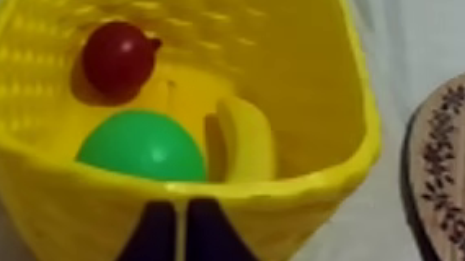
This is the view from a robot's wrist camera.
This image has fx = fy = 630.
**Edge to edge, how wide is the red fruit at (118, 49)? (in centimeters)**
4.5 centimeters

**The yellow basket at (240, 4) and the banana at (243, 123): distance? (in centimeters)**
8.9 centimeters

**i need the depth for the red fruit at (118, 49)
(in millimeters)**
392 millimeters

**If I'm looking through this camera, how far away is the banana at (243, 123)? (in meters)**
0.369 meters

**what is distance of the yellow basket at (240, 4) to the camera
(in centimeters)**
41.6 centimeters

